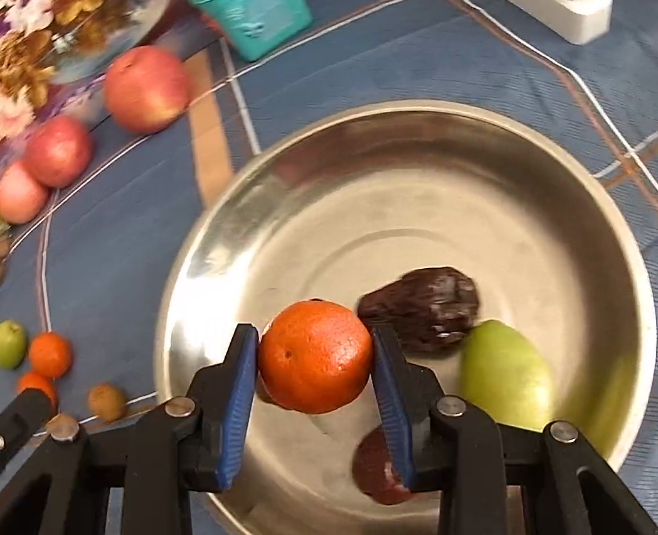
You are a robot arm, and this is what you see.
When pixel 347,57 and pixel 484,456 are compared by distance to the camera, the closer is pixel 484,456.
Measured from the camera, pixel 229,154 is 0.25m away.
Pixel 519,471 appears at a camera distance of 0.07m.
